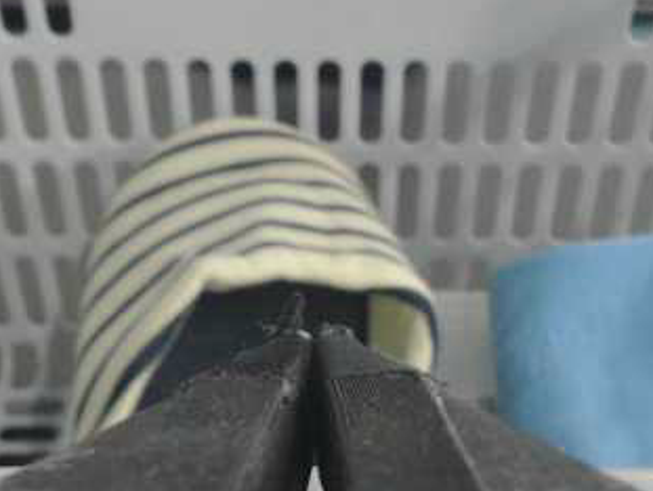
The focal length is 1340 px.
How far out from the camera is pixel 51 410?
0.560 metres

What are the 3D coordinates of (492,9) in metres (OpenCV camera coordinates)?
(0.058, -0.082, 0.468)

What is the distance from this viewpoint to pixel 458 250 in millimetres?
538

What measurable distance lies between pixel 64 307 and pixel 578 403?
243mm

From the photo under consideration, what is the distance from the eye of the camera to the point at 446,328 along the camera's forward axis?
1.567 feet

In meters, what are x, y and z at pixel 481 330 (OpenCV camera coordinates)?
(0.055, 0.030, 0.475)

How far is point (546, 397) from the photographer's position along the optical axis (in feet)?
1.360

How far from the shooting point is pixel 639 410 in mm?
409

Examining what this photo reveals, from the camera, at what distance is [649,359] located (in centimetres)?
42.4

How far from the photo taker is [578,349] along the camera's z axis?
0.429 metres

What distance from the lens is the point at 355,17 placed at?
0.470 m

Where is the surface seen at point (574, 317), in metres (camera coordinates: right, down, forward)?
(0.082, 0.024, 0.440)

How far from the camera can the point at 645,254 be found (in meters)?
0.453
